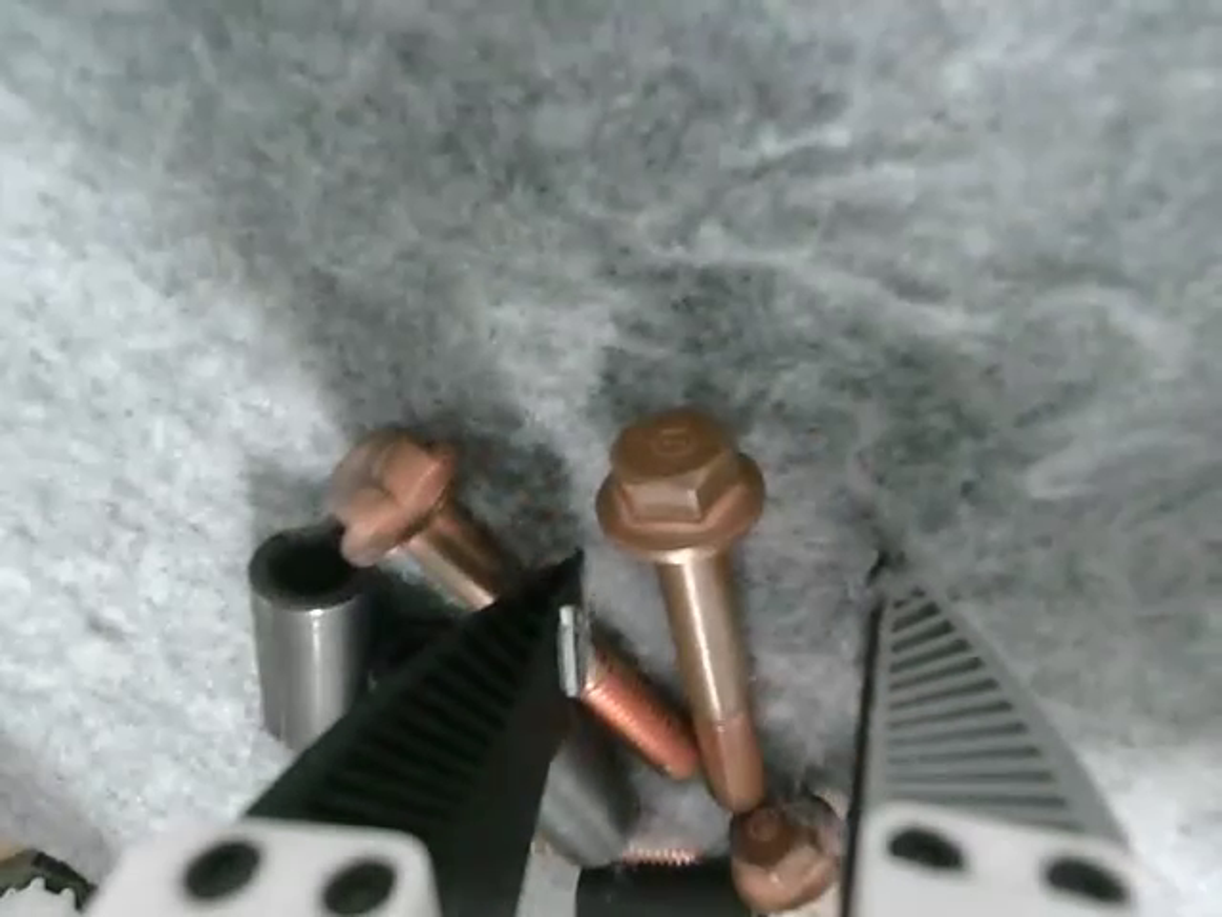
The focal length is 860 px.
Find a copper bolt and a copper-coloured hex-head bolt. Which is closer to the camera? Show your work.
Copper bolt: pixel (392, 488), depth ≈ 11.6 cm
Copper-coloured hex-head bolt: pixel (783, 868), depth ≈ 14.1 cm
Depths: 11.6 < 14.1
Answer: copper bolt
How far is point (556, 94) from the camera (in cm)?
9.1
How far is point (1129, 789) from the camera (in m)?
0.132
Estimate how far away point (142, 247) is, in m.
0.113
